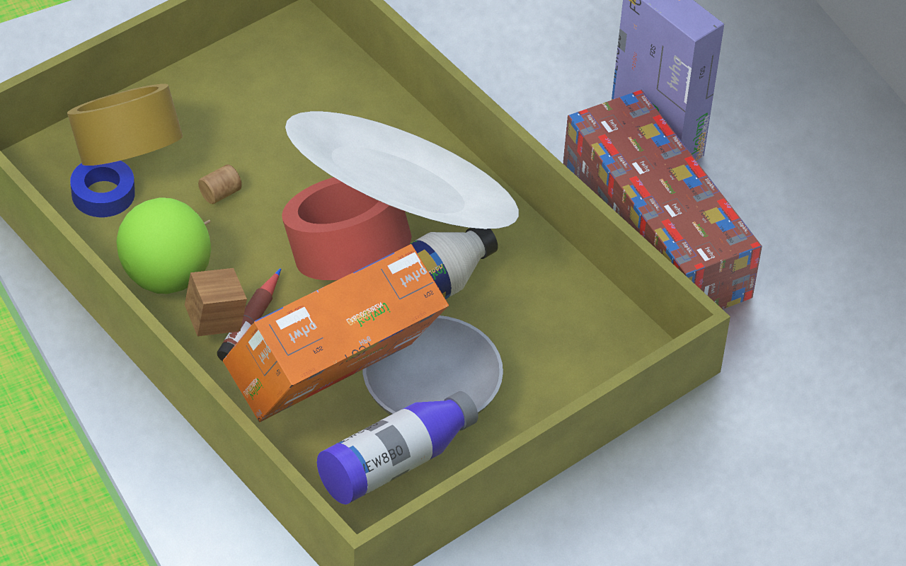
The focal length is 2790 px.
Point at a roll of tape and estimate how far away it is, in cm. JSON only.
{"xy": [124, 124], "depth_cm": 245.8}
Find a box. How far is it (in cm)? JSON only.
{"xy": [671, 63], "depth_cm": 248.7}
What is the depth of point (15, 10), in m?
3.760
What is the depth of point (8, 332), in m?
3.393
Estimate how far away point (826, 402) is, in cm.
240.0
